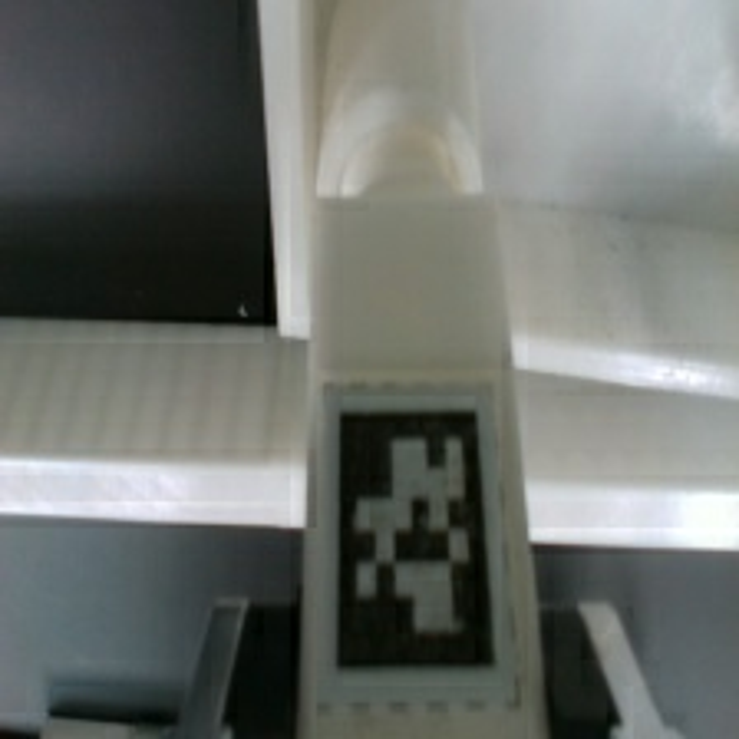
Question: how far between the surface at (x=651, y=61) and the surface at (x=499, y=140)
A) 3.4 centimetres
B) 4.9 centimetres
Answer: A)

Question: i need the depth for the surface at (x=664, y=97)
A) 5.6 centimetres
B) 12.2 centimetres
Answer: B)

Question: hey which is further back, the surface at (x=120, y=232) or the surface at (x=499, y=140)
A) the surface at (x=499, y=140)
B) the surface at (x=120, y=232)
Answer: B)

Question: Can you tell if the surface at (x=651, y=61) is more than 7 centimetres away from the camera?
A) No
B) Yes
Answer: B)

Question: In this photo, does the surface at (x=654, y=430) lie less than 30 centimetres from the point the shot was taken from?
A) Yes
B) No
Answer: A)

